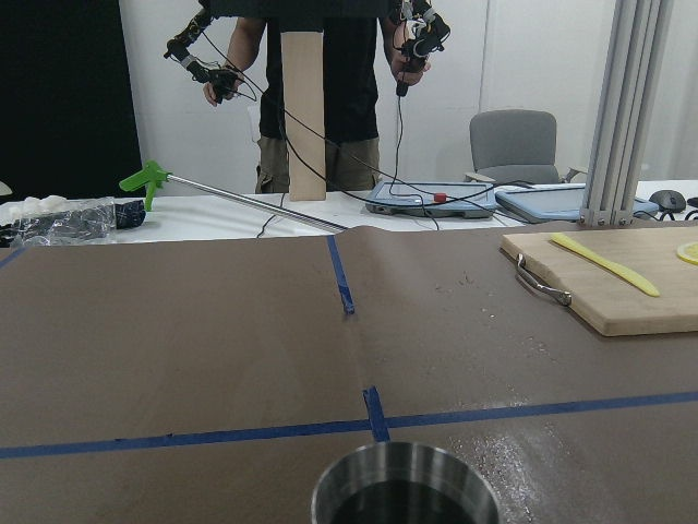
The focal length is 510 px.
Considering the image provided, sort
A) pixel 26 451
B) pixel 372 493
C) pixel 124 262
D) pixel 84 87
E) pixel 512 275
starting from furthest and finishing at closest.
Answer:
1. pixel 84 87
2. pixel 124 262
3. pixel 512 275
4. pixel 26 451
5. pixel 372 493

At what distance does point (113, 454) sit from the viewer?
1.021 feet

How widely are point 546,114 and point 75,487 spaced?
8.086 feet

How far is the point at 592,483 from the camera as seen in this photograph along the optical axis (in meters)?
0.286

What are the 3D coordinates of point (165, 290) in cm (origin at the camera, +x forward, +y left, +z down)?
(53.4, 19.4, 2.7)

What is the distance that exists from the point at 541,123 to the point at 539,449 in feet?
7.516

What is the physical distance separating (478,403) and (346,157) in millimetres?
1354

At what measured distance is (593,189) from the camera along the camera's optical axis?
70.2 centimetres

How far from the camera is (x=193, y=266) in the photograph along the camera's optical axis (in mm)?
596

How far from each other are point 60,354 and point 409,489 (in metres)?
0.308

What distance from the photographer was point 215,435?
12.86 inches

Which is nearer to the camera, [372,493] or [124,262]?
[372,493]

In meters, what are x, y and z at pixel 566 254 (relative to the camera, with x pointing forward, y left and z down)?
(0.578, -0.247, -0.011)

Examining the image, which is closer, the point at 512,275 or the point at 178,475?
the point at 178,475

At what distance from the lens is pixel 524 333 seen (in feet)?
1.458

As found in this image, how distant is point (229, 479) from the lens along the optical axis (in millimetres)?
292

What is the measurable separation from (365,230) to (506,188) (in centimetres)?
73.2

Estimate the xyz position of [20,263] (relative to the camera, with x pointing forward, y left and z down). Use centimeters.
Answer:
(61.0, 39.7, -0.2)

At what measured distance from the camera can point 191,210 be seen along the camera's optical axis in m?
1.220

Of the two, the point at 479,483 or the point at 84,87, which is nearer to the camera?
the point at 479,483

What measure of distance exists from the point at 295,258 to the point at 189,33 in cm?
98.1

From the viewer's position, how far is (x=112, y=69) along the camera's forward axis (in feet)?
7.174

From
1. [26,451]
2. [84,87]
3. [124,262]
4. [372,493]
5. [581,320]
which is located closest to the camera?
[372,493]
